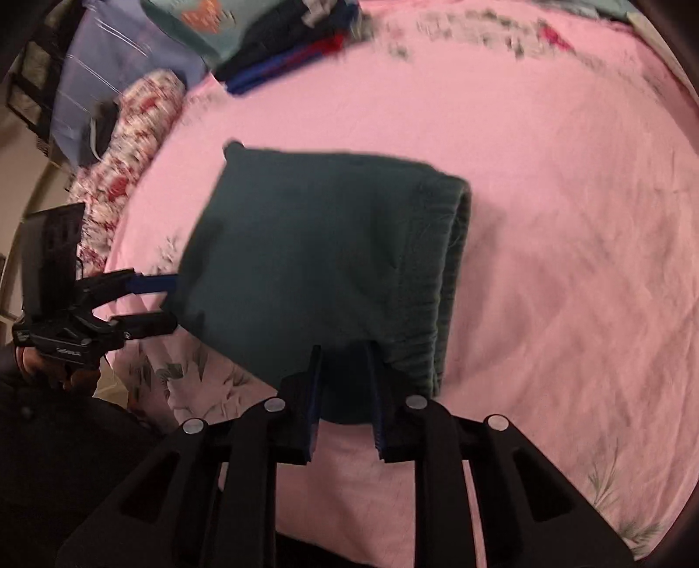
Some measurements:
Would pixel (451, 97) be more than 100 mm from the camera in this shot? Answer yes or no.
yes

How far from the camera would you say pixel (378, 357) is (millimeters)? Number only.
102

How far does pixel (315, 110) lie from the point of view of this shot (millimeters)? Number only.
260

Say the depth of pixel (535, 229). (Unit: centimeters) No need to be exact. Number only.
12

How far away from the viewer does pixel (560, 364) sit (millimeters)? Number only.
91

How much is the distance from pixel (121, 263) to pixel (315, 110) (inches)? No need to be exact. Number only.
17

